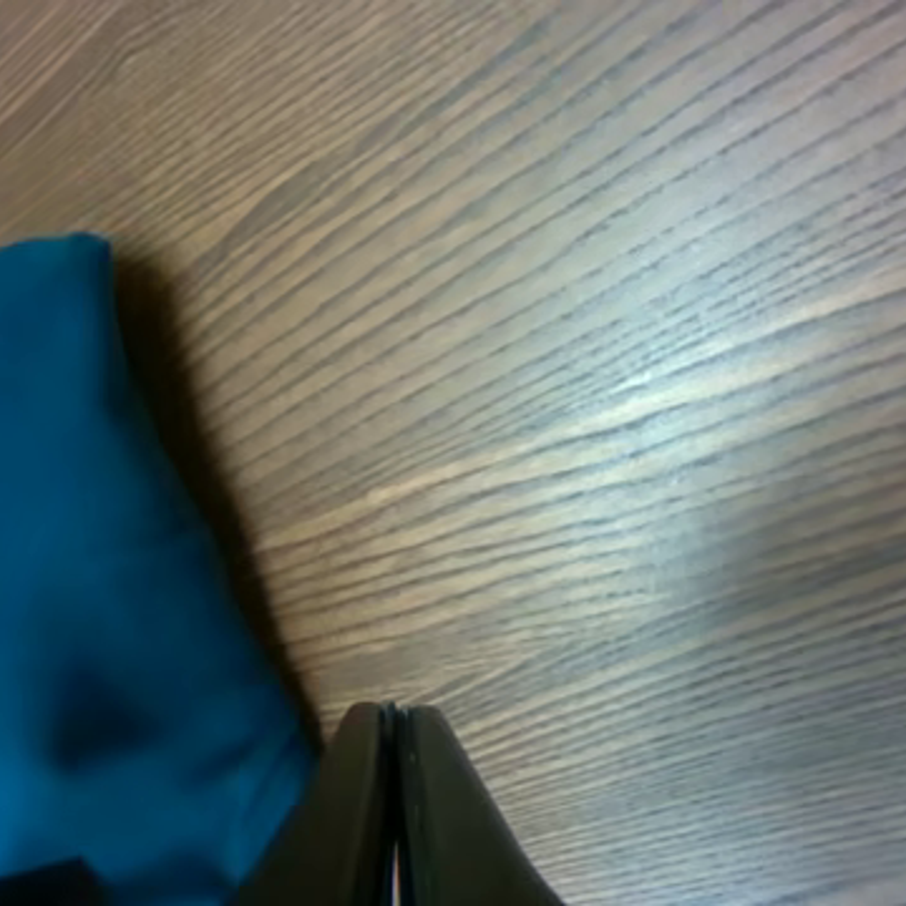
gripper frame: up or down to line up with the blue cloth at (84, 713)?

Down.

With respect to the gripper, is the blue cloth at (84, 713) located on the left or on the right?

Left.

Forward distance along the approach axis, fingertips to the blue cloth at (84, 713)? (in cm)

15.2 cm.

